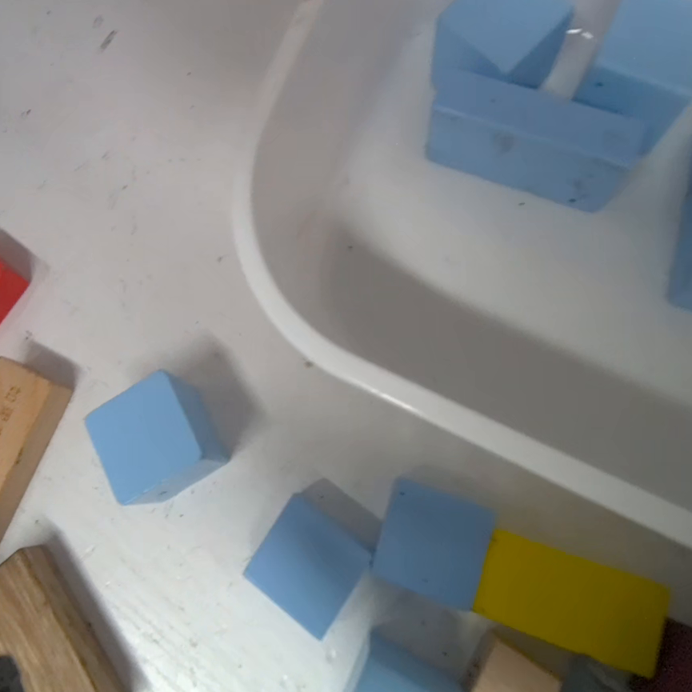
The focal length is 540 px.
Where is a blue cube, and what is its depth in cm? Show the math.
Pixel: (310, 564)
Endpoints: (265, 536), (349, 595)
Apparent size = √((349 - 265)² + (595 - 536)²) = 103 px
Actual size ≈ 3.0 cm
Distance = focal length · actual size / apparent size = 540 · 3.0 / 103 = 15.7 cm
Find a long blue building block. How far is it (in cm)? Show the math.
Pixel: (529, 140)
Endpoints: (432, 111), (628, 170)
Apparent size = √((628 - 432)² + (170 - 111)²) = 205 px
Actual size ≈ 5.9 cm
Distance = focal length · actual size / apparent size = 540 · 5.9 / 205 = 15.5 cm
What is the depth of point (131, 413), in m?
0.165
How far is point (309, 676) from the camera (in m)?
0.173
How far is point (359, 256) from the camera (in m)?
0.193
